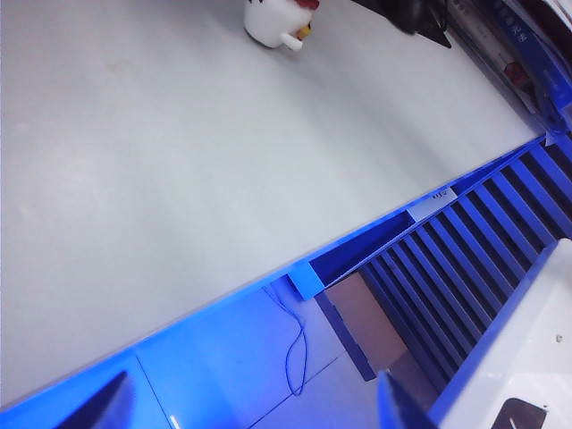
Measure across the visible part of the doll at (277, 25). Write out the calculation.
Actual size ≈ 4.9 cm
Edge pixels: (244, 25), (309, 25)
Size in pixels = 309 - 244 = 65 px
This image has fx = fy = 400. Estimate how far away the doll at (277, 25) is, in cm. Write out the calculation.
Depth = focal length * actual size / size in pixels = 400 * 4.9 / 65 = 30.2 cm
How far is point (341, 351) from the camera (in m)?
1.127
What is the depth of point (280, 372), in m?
1.001
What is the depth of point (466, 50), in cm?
62.7
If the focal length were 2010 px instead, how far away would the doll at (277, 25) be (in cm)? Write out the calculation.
Depth = focal length * actual size / size in pixels = 2010 * 4.9 / 65 = 151.5 cm
